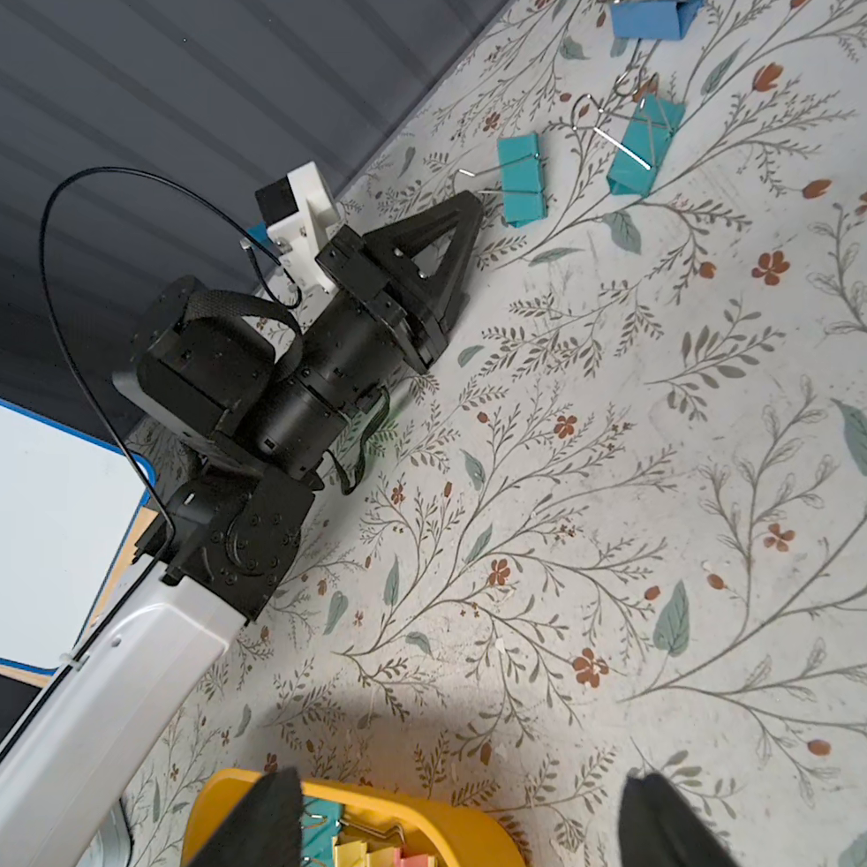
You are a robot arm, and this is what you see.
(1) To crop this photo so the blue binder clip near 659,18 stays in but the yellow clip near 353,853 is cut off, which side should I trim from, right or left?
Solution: Left.
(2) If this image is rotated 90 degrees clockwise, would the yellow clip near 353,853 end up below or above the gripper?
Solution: Above.
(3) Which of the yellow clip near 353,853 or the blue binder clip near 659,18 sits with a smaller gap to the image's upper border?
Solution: The blue binder clip.
